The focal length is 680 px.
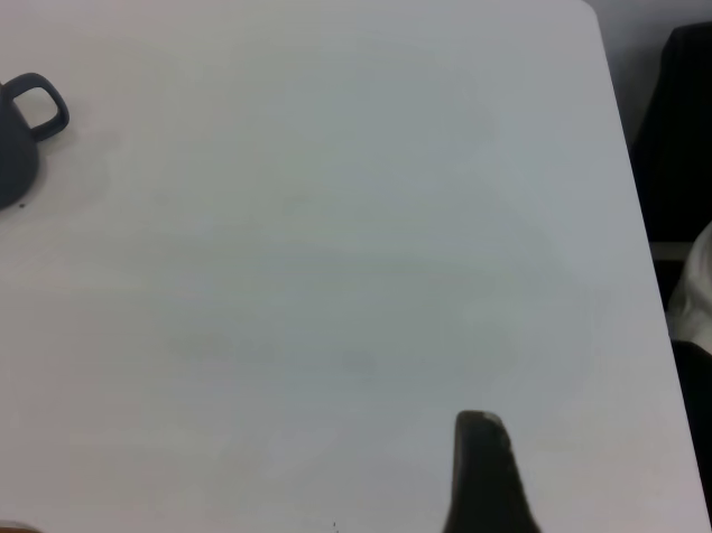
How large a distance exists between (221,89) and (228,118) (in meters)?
0.04

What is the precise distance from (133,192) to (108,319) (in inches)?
4.57

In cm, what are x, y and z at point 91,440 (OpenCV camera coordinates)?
(-17.5, 11.6, 45.3)

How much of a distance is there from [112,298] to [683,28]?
750 millimetres

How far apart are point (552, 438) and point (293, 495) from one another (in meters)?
0.18

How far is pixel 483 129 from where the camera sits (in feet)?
2.03

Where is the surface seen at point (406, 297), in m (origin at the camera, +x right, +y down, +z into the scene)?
(0.039, 0.024, 0.524)

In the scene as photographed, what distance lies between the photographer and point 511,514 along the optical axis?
0.302 ft

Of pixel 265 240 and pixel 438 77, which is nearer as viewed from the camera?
pixel 265 240

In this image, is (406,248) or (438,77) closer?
(406,248)

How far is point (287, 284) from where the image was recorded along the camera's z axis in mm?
523

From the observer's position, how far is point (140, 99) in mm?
609

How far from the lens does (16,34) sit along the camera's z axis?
2.096 ft

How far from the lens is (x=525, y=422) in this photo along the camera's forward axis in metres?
0.48

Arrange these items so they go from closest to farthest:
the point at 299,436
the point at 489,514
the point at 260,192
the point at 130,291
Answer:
the point at 489,514 < the point at 299,436 < the point at 130,291 < the point at 260,192

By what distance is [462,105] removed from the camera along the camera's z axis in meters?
0.63

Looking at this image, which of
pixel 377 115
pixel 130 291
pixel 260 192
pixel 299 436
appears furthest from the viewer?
pixel 377 115

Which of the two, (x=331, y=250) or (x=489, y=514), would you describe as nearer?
(x=489, y=514)

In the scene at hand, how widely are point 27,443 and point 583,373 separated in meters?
0.39

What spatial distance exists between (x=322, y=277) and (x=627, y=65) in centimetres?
62.7

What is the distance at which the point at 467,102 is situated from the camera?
63.4 centimetres

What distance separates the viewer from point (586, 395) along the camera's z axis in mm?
492

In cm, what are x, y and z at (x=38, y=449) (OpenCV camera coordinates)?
(-20.7, 12.0, 44.8)
